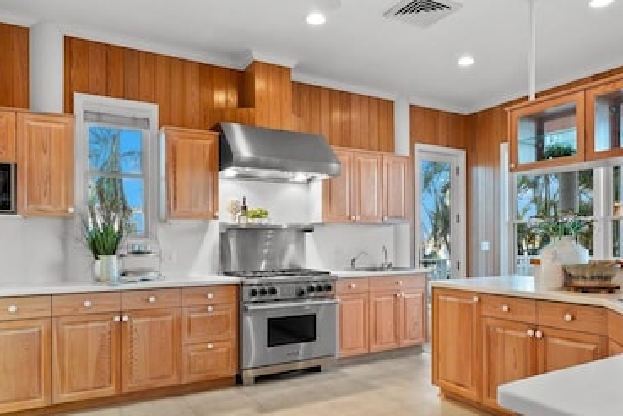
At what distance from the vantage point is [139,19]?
4.14 m

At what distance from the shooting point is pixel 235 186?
489cm

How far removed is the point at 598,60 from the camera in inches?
186

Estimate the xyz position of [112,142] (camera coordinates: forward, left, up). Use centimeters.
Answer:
(442, 167, 53)

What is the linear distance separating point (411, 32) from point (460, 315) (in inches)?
95.8

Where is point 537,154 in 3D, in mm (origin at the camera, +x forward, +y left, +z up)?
(3478, -1654, 380)

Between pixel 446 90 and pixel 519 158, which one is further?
pixel 446 90

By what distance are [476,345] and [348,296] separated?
5.58 feet

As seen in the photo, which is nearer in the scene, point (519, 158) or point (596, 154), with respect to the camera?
point (596, 154)

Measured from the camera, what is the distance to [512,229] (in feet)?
18.7

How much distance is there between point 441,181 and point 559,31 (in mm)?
2511

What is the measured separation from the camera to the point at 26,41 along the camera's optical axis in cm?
415

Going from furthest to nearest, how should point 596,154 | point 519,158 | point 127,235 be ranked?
point 127,235 > point 519,158 > point 596,154

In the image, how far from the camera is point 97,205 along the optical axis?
4293 mm

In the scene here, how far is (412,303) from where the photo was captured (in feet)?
16.8

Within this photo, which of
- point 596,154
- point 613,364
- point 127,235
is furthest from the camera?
point 127,235

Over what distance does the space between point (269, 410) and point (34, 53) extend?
10.8 ft

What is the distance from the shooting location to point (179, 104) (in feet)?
15.4

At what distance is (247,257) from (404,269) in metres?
1.69

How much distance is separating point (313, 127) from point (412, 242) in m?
1.81

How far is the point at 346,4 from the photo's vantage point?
381cm

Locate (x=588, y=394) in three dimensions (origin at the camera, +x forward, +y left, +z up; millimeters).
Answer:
(912, -557, -375)

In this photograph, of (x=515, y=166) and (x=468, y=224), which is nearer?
(x=515, y=166)
